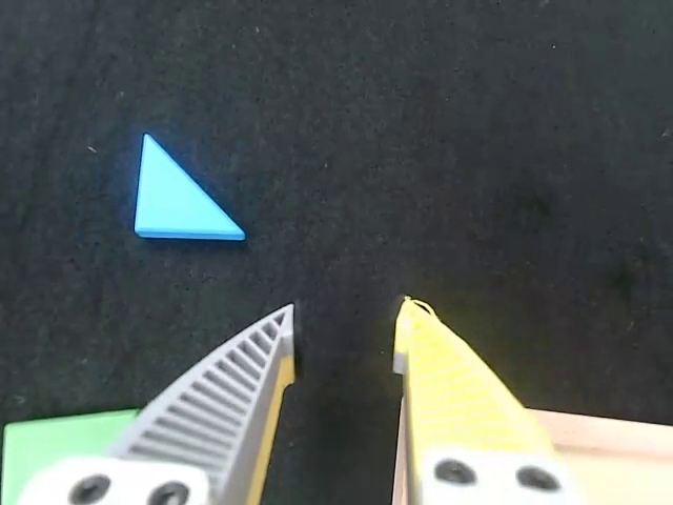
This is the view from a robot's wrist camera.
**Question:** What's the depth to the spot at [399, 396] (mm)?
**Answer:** 156

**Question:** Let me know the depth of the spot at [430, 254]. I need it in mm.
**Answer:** 170

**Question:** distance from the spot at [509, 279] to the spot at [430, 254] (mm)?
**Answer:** 30

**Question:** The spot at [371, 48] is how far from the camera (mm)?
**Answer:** 187

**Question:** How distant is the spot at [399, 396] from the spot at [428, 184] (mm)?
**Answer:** 75

